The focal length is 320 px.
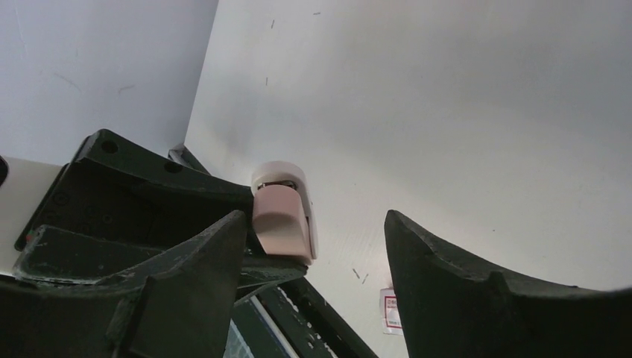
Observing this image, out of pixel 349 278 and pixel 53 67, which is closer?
pixel 349 278

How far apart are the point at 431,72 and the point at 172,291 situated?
0.28m

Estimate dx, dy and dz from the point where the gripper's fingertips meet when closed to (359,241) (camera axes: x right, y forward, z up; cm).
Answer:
(4.4, 18.2, -4.7)

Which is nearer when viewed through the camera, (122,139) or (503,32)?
(122,139)

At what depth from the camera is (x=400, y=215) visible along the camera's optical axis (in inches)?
5.21

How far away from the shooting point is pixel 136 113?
68.1 cm

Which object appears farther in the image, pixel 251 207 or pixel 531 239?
pixel 531 239

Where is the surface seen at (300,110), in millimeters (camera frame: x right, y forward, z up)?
(-24, 416, 90)

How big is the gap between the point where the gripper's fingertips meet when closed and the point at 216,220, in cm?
7.7

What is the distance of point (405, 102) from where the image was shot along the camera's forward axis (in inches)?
11.90

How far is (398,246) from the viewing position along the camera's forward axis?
0.12 metres

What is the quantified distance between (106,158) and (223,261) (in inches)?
3.95

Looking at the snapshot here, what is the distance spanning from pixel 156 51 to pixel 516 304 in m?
0.76

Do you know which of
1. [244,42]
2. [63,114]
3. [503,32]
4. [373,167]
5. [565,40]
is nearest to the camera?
[565,40]

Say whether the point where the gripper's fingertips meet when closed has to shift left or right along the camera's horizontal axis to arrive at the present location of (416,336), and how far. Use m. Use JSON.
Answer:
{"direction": "right", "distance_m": 0.033}

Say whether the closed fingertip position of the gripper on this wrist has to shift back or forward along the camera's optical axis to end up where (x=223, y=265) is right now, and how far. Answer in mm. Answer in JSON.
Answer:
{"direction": "back", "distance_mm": 38}

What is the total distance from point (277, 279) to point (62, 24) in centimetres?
65.6

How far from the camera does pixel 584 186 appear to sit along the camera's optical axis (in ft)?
0.66

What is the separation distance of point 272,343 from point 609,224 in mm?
380

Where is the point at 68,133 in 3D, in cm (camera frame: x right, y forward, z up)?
(-49.2, 62.4, 9.0)

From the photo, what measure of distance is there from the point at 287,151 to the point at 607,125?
1.058 feet

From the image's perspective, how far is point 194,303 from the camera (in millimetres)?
85

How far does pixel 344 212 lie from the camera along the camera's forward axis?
13.74 inches

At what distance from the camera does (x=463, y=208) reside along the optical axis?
0.841ft

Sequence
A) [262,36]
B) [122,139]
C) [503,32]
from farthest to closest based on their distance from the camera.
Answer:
[262,36] → [503,32] → [122,139]

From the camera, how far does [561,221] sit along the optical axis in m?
0.21

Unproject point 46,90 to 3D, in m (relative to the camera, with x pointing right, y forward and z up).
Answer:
(-0.496, 0.577, 0.161)
